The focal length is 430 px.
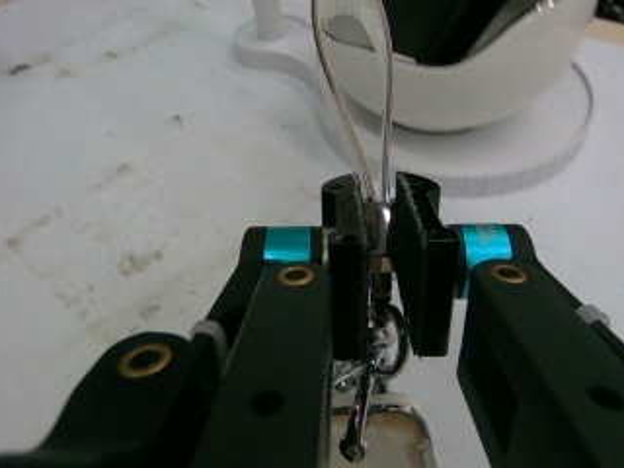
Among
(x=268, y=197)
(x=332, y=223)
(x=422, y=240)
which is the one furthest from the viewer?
(x=268, y=197)

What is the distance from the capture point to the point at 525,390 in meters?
0.056

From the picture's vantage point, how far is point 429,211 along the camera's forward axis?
99mm

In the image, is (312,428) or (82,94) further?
(82,94)

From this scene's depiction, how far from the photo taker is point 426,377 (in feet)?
0.526

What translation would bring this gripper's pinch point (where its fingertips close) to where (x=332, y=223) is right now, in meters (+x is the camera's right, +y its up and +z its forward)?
(-0.011, 0.009, 0.010)

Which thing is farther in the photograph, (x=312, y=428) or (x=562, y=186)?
(x=562, y=186)

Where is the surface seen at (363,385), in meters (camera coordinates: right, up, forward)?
(0.013, -0.038, 0.106)

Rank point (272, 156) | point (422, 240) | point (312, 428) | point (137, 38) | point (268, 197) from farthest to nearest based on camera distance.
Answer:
point (137, 38) → point (272, 156) → point (268, 197) → point (422, 240) → point (312, 428)

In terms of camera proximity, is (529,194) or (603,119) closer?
(529,194)

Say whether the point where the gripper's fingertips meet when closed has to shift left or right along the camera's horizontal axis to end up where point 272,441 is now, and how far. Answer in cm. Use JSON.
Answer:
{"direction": "left", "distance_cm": 2.1}

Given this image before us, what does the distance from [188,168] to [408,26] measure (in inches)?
5.67

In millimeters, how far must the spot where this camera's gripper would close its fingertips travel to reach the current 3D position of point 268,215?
120

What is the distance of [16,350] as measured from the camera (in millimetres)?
192

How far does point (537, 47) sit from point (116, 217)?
220 mm

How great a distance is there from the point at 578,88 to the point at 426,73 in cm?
13.4

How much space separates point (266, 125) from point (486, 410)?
0.231 meters

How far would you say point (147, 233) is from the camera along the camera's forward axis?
0.226m

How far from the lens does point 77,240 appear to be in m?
0.229

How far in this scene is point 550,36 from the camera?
0.164 m

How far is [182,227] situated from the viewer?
22.6 centimetres

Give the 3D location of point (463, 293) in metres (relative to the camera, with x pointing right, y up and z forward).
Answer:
(0.033, -0.013, 0.091)

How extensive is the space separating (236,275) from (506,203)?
0.169 meters

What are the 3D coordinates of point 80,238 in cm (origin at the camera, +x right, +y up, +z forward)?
(-12.0, -0.2, 23.0)

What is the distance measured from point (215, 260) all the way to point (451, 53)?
143mm

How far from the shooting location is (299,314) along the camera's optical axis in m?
0.067

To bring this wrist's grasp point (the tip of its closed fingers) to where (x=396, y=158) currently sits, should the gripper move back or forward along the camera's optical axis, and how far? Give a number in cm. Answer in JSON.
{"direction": "forward", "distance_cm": 10.9}
